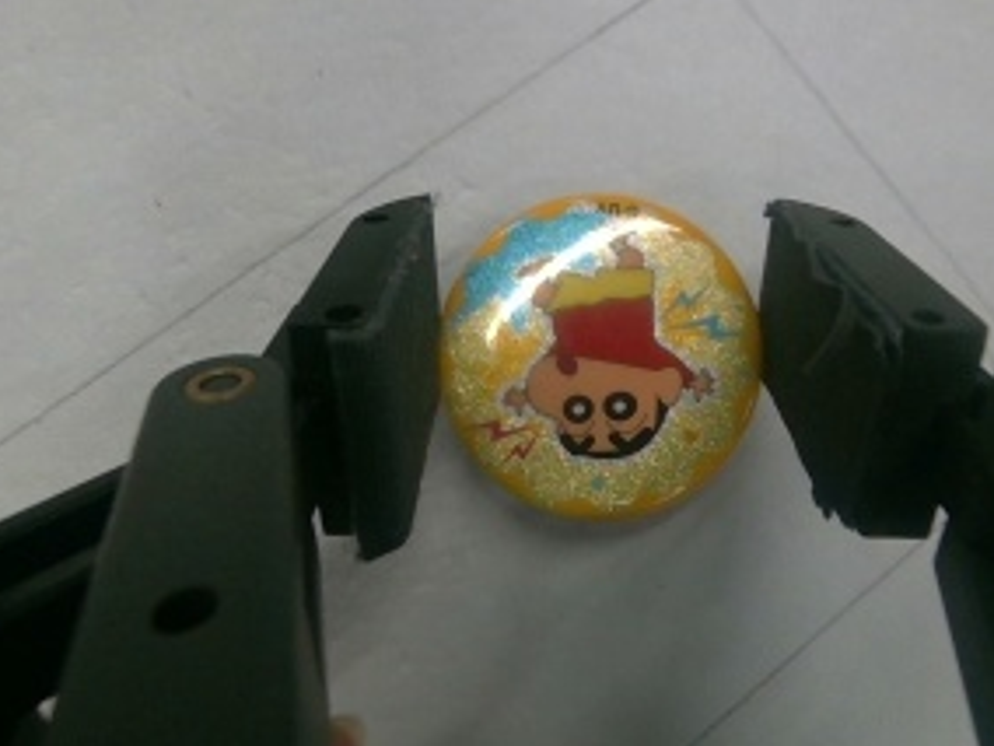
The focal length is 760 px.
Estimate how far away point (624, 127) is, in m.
0.119
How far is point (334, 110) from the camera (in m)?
0.116
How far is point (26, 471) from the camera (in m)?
0.105
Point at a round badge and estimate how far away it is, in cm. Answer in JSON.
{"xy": [603, 327], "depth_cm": 9.3}
